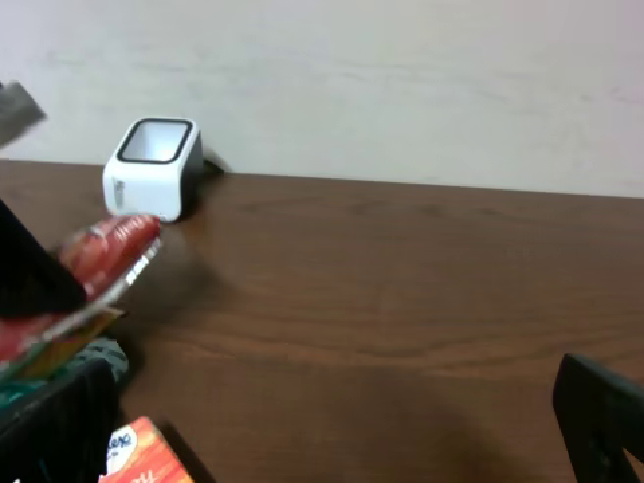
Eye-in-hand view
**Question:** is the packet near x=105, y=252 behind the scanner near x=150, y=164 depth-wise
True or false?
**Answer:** false

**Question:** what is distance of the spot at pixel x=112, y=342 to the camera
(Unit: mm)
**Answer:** It's 299 millimeters away.

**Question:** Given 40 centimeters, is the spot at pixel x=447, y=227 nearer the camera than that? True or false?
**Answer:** false

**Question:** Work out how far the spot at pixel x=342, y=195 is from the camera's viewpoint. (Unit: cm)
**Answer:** 57.0 centimeters from the camera.

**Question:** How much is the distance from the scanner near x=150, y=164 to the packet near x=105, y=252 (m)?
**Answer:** About 0.238 meters apart.

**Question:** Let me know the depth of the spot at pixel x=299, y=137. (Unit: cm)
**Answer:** Depth: 58.8 centimeters.

